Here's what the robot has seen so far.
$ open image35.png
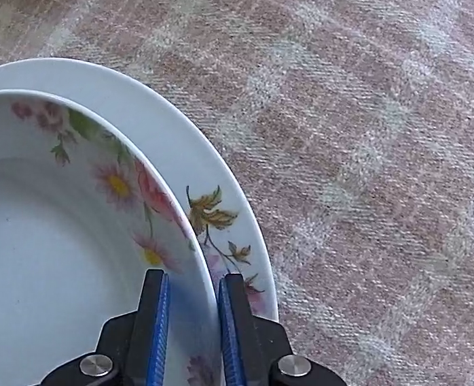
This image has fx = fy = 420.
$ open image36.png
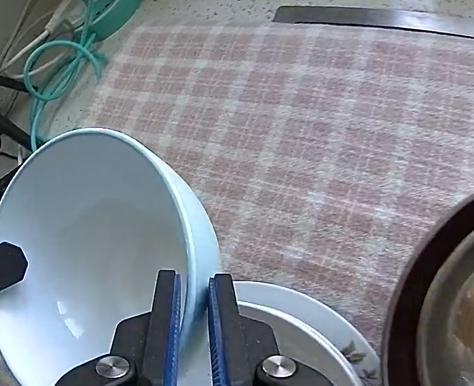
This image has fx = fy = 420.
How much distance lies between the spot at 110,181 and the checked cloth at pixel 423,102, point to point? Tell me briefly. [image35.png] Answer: Straight line: 121mm.
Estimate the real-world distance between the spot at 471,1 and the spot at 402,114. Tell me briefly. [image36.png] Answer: About 156mm apart.
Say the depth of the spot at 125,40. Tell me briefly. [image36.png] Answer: Estimated at 417mm.
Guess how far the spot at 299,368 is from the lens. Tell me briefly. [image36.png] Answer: Depth: 83mm.
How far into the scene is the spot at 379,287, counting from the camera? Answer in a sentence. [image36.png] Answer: Its depth is about 243mm.
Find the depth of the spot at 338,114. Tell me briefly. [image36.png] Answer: Depth: 293mm.
